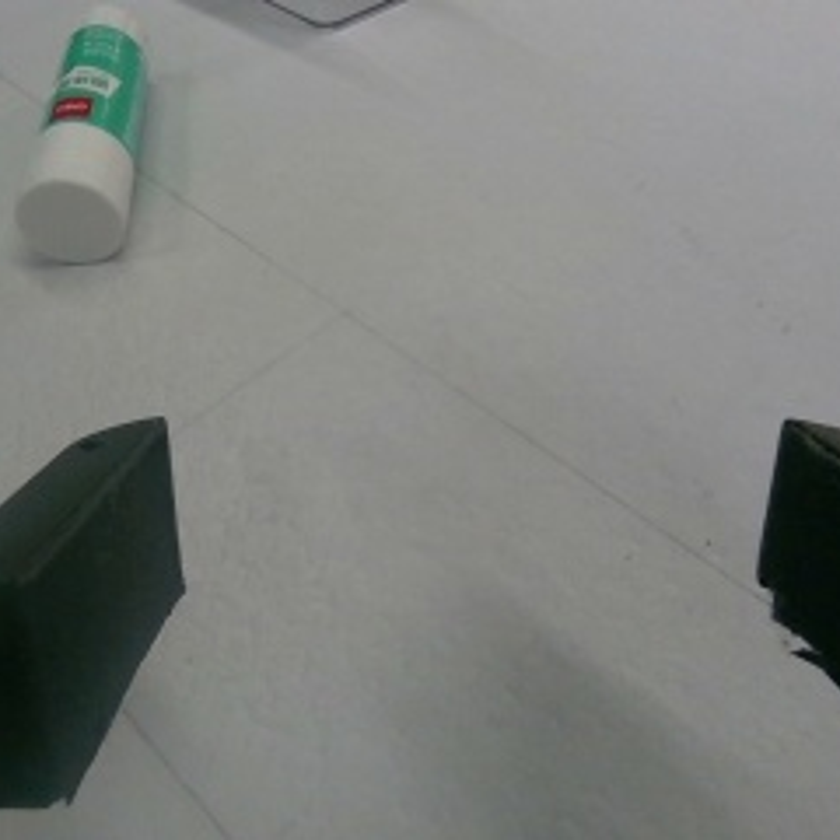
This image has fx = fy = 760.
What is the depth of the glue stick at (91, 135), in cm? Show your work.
Physical span ≈ 2.5 cm
Opposite edges: (41, 128), (141, 142)
Span in the image = √((141 - 41)² + (142 - 128)²) = 101 px
Depth = focal length × physical span / span in the image = 760 × 2.5 / 101 = 18.8 cm
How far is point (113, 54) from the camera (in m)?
0.220
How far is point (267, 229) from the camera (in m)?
0.208
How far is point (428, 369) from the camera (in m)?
0.178
